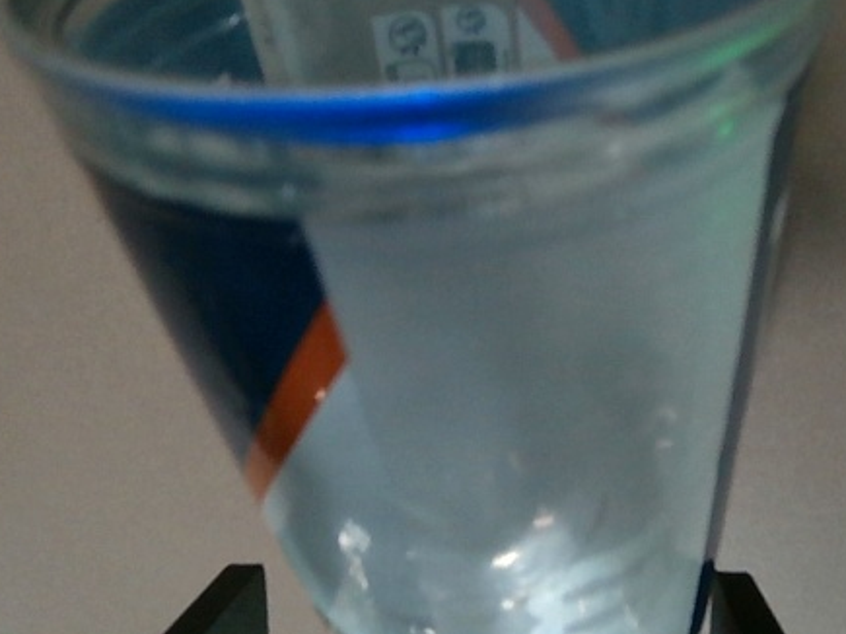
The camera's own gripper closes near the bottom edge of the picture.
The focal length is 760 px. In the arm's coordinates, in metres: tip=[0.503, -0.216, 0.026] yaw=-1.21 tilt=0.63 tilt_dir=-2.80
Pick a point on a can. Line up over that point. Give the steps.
Can: pixel (512, 341)
Where the gripper would land: (496, 480)
Offset right in the picture ≈ 0.009 m
Offset up in the picture ≈ 0.096 m
Picture right, in the arm's axes = (cos(yaw), sin(yaw)) = (cos(-1.21), sin(-1.21)) = (0.353, -0.936)
Picture up, in the arm's axes = (-sin(yaw), cos(yaw)) = (0.936, 0.353)
Move = offset right · picture right + offset up · picture up = 0.009 · (0.353, -0.936) + 0.096 · (0.936, 0.353) = (0.093, 0.025) m
Goal = tip + move = (0.503, -0.216) + (0.093, 0.025) = (0.596, -0.191) m
Length of the move = √(0.093² + 0.025²) = 0.096 m
Lined up before moving (within 0.02 m)? 0.096 ≥ 0.02, so no
